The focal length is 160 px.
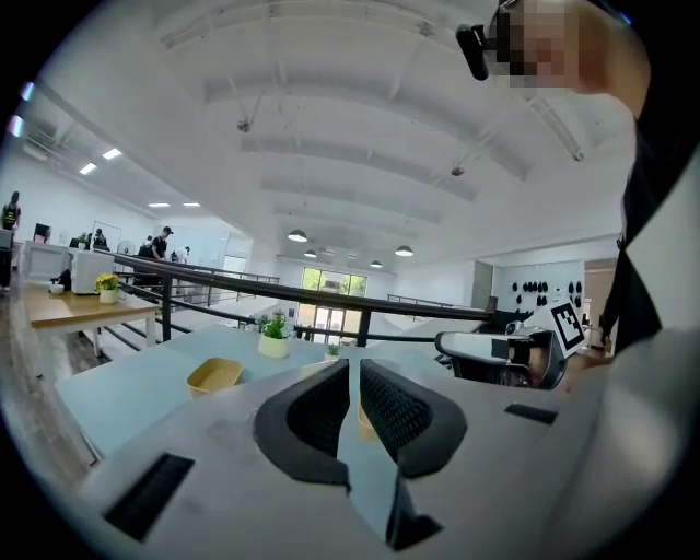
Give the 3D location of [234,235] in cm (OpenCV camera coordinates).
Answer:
(-374.9, -133.9, 452.8)

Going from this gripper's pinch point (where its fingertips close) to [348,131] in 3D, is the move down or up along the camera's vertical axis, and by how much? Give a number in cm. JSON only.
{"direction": "up", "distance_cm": 262.8}

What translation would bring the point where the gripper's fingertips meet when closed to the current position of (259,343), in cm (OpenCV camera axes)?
(-37.3, 20.8, 46.6)

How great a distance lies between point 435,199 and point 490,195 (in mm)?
1329

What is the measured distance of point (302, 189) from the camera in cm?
407.3

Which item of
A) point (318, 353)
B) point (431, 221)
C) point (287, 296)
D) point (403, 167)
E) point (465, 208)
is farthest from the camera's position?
point (431, 221)

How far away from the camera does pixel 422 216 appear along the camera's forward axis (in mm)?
4377

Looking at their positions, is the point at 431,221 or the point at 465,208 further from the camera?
the point at 431,221

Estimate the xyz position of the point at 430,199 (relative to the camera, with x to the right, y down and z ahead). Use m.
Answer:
(1.990, -2.004, 3.780)

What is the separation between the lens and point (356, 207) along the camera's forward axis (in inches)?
177.81

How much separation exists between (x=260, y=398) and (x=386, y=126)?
3.323 m

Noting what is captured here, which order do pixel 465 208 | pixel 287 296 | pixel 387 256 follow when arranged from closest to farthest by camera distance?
pixel 287 296
pixel 465 208
pixel 387 256

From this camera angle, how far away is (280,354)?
0.567 meters

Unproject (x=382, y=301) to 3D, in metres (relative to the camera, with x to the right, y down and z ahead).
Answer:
(0.177, 0.142, 0.973)

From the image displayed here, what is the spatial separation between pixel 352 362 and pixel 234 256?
548.0cm

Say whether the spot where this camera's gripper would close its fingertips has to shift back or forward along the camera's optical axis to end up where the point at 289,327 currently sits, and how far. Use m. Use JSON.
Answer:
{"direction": "forward", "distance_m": 0.466}

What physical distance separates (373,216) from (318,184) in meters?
1.841

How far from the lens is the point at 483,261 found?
3.860 metres

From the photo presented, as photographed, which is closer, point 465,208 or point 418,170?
point 418,170

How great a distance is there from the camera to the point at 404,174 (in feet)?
10.090

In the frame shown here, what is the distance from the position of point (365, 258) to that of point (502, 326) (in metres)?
5.933

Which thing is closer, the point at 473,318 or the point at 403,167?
the point at 473,318

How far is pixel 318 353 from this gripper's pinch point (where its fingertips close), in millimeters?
657

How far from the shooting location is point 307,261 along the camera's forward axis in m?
6.564

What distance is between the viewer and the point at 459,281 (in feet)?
13.455

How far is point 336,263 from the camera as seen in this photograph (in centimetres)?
671.8

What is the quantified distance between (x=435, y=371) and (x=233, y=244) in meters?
5.860
